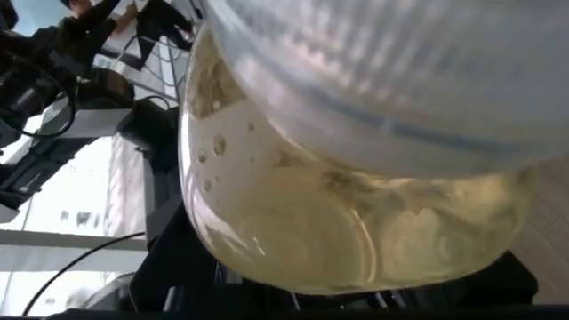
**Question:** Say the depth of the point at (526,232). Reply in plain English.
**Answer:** The distance between the camera and the point at (526,232) comes out to 10.5 inches.

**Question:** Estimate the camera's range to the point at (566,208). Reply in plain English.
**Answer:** The camera depth at the point at (566,208) is 10.0 inches.

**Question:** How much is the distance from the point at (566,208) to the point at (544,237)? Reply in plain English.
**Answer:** The direct distance between the point at (566,208) and the point at (544,237) works out to 1.2 inches.

